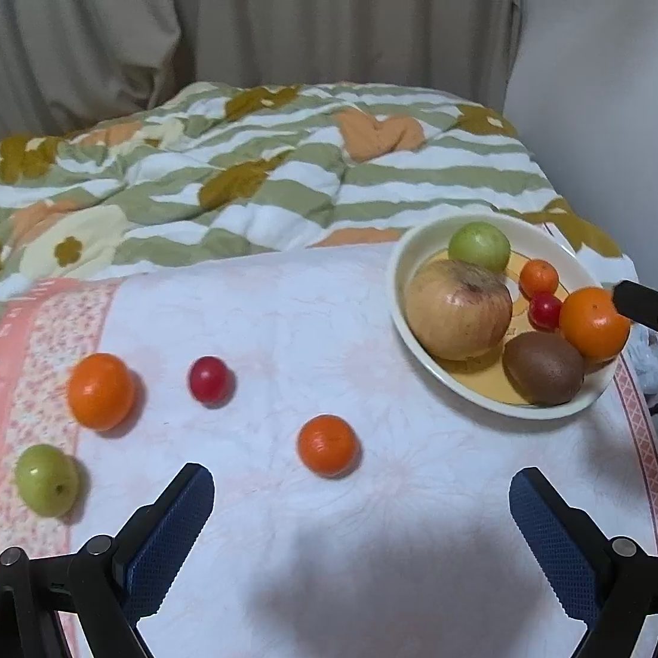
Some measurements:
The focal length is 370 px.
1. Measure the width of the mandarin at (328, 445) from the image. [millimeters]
about 37 mm
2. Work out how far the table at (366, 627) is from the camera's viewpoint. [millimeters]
about 183 mm
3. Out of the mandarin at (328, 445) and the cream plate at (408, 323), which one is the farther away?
the cream plate
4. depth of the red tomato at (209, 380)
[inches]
about 9.2 in
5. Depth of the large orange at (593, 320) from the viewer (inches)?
about 8.9 in
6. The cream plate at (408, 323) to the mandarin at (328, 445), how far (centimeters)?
about 9.9 cm
